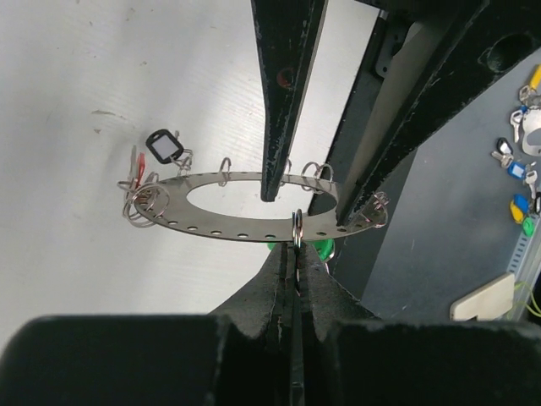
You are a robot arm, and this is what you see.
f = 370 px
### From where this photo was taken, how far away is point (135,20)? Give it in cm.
Its depth is about 33 cm.

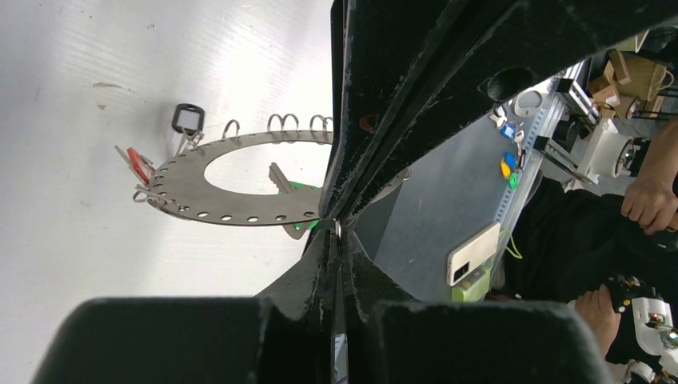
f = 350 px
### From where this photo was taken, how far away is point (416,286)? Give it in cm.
Its depth is about 63 cm.

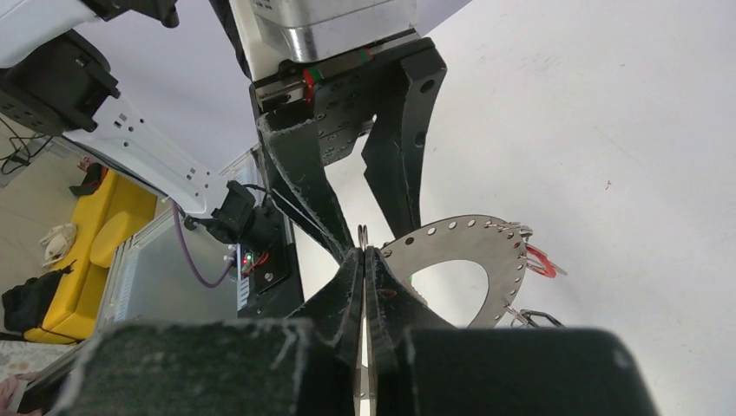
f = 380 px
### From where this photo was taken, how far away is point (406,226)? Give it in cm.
Its depth is about 22 cm.

